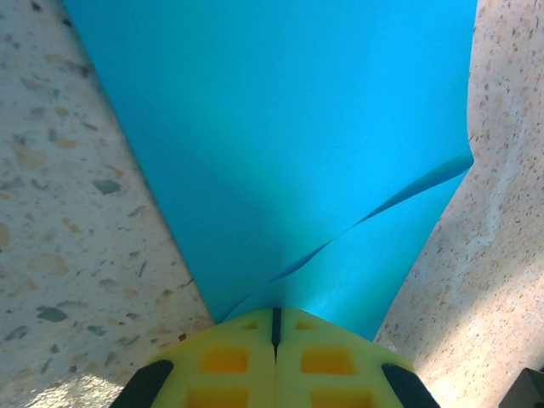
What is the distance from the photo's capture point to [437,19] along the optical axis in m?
0.084

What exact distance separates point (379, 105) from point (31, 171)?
7.6cm

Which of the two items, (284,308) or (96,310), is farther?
(284,308)

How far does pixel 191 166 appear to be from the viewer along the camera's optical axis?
6.5cm

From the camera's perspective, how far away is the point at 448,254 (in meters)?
0.137

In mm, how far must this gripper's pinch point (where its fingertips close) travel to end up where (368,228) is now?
39

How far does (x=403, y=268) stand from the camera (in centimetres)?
11.5

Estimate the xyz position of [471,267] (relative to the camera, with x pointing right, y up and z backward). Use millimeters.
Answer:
(93, -30, -154)

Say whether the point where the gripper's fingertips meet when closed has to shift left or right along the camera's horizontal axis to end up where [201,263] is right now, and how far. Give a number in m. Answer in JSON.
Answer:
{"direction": "left", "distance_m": 0.017}

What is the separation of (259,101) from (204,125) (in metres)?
0.013

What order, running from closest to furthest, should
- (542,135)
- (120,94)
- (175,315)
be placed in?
(120,94)
(175,315)
(542,135)

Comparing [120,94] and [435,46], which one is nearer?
[120,94]

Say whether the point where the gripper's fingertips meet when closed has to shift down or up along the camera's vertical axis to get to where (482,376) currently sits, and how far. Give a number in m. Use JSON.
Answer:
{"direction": "down", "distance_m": 0.090}

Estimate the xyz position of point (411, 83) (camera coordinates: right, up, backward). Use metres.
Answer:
(0.037, 0.032, -0.088)

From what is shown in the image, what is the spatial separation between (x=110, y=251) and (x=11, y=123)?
0.087 feet

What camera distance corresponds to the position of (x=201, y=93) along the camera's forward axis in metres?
0.061

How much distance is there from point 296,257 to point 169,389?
0.043 m

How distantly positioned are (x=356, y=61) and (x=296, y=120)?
2.0 centimetres

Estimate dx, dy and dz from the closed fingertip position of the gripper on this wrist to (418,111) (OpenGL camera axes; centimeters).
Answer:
(4.0, 6.0, 0.0)

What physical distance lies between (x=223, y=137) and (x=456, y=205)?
0.100 m

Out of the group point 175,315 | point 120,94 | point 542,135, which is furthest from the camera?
point 542,135

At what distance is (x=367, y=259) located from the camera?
102 millimetres

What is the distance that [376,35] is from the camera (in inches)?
2.98

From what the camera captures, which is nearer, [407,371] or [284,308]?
[407,371]

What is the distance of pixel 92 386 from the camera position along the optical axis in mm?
71

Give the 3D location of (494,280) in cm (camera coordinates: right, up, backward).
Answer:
(12.0, -4.2, -17.6)

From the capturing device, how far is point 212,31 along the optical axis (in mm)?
58
